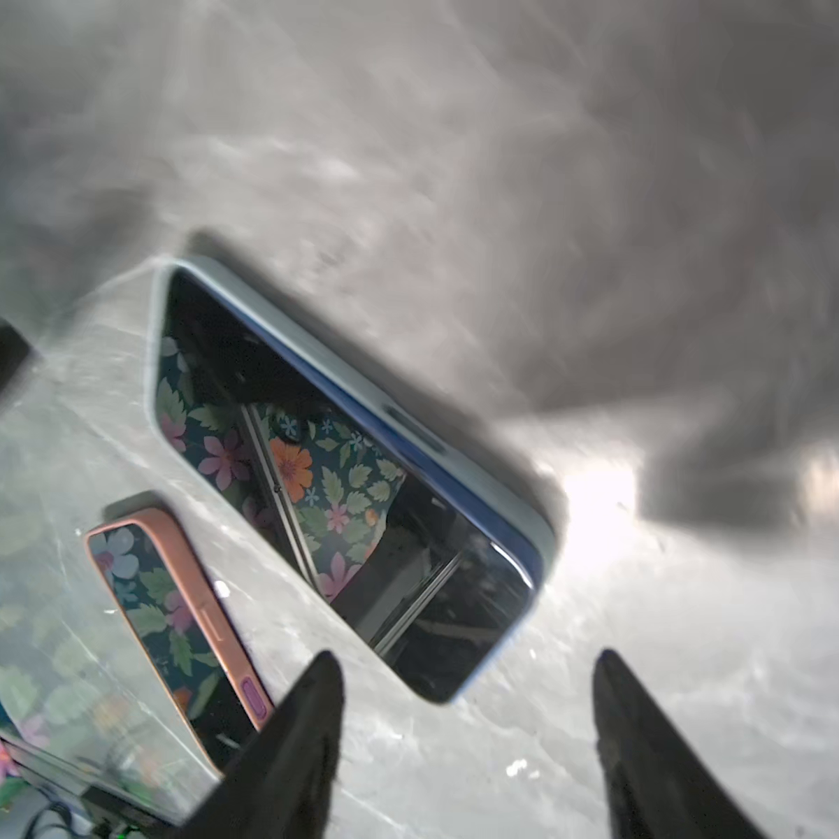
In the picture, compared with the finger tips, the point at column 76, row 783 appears lower.
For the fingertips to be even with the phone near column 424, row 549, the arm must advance 4 centimetres.
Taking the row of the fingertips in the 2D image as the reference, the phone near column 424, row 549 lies above it.
